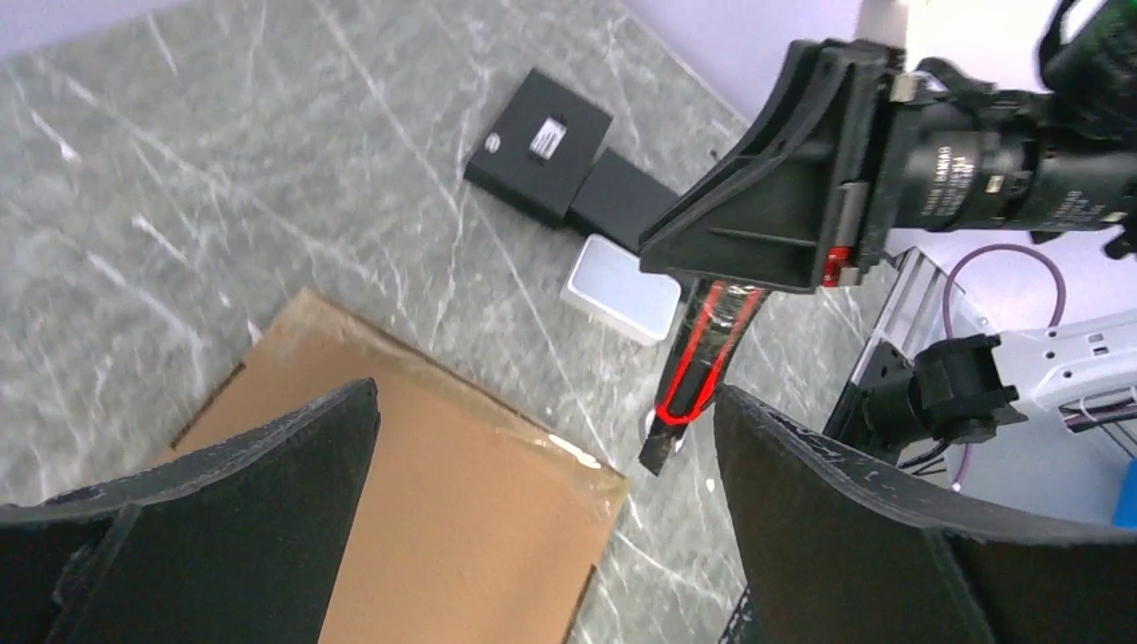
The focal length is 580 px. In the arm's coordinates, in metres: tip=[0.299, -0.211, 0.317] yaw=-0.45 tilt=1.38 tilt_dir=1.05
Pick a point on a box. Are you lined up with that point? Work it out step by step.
Box: pixel (491, 506)
Going straight down, the gripper lands at: (412, 525)
Error right in the image ≈ 0.047 m
Error up in the image ≈ 0.015 m
Image right, in the arm's axes = (cos(yaw), sin(yaw)) = (cos(-0.45), sin(-0.45)) = (0.900, -0.435)
Image up, in the arm's axes = (-sin(yaw), cos(yaw)) = (0.435, 0.900)
Move = error right × image right + error up × image up = 0.047 × (0.900, -0.435) + 0.015 × (0.435, 0.900) = (0.049, -0.007) m
Target = tip + move = (0.299, -0.211) + (0.049, -0.007) = (0.348, -0.218) m
Length of the move = √(0.049² + (-0.007)²) = 0.049 m
Lined up (within 0.02 m)? 0.049 ≥ 0.02, so no
